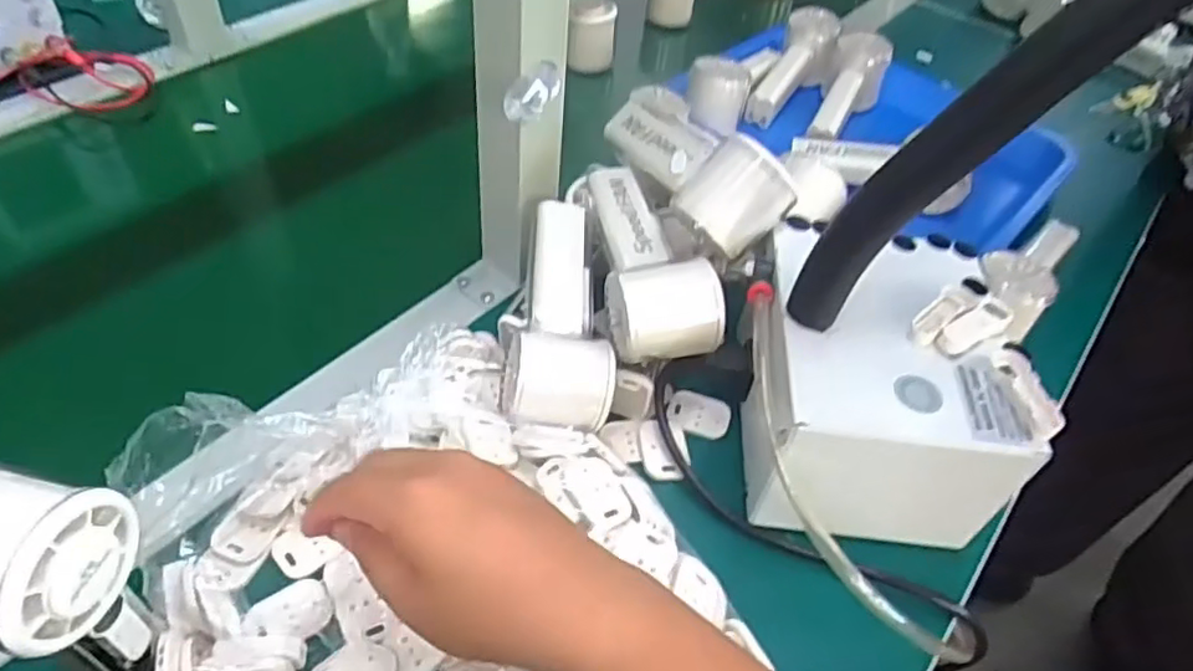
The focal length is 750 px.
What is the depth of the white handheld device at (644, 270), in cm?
48.3
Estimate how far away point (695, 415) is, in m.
0.491
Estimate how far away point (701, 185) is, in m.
0.459
